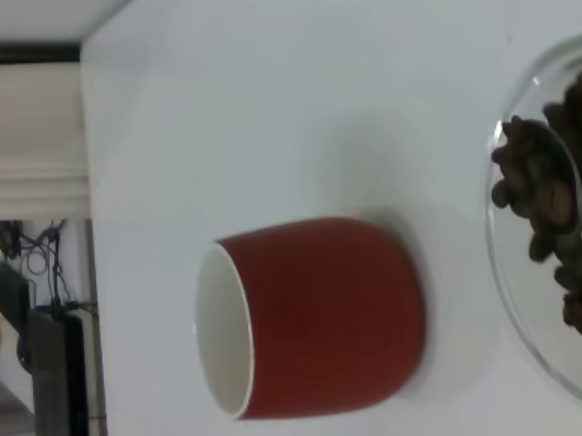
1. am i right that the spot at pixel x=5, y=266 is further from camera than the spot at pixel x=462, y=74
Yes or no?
Yes
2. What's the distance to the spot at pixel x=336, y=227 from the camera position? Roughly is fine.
~43 centimetres
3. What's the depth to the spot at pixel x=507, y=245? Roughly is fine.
~25 centimetres
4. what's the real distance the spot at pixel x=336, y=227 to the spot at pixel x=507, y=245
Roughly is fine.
~19 centimetres
